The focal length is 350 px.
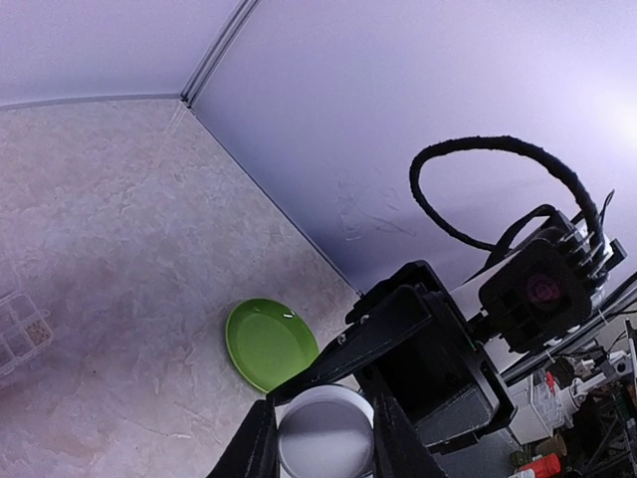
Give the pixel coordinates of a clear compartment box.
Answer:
(20, 334)

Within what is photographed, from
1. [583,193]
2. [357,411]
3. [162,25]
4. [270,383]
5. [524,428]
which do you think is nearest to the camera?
[357,411]

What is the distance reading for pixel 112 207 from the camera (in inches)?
17.38

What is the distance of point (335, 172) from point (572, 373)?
114.2cm

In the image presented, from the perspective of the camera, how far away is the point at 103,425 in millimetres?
264

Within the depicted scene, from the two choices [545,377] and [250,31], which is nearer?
[250,31]

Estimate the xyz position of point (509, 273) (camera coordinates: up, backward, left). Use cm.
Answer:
(-1.3, -12.1, -7.2)

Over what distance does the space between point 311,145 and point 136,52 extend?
0.425 metres

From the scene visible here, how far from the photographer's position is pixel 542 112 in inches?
20.70

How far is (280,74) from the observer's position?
0.718 meters

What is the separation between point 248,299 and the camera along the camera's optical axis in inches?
20.03

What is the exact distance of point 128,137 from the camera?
0.549m

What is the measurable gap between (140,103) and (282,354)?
1.884 ft

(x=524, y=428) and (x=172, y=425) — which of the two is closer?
(x=172, y=425)

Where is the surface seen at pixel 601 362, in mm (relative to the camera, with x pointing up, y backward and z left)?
(-287, -599, -657)

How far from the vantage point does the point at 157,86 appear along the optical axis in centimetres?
70.2

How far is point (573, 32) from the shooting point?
0.447 metres

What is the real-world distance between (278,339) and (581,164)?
61.7cm
